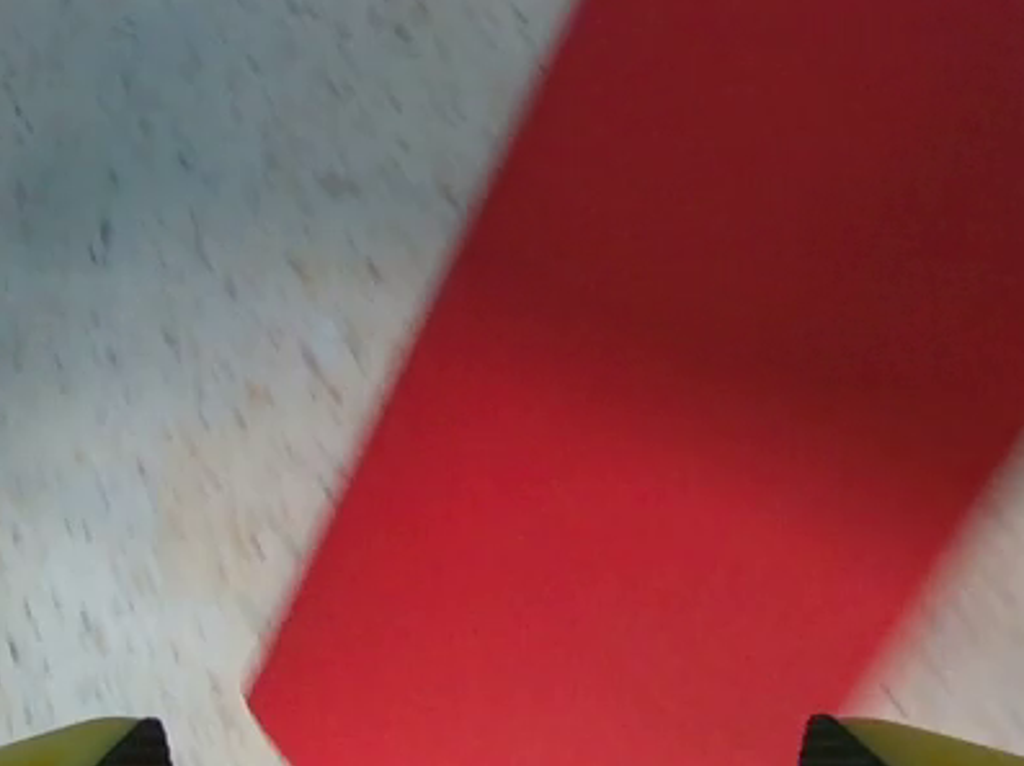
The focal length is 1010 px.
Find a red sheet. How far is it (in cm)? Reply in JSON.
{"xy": [911, 47], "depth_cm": 14.7}
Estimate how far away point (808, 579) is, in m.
0.154
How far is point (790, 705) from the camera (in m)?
0.155
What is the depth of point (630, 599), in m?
0.167
